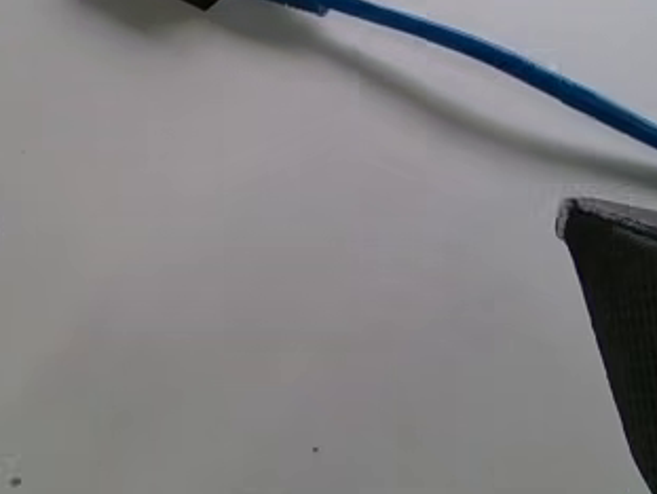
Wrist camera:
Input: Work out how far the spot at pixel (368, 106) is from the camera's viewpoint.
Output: 0.202 m.
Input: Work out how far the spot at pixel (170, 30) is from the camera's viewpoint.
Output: 0.226 m.
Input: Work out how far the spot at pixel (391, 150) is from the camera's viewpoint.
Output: 0.193 m.
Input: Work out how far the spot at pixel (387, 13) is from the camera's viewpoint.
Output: 0.210 m.
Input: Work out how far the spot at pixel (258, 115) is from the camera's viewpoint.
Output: 0.204 m.
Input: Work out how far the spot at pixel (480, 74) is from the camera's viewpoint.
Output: 0.204 m.
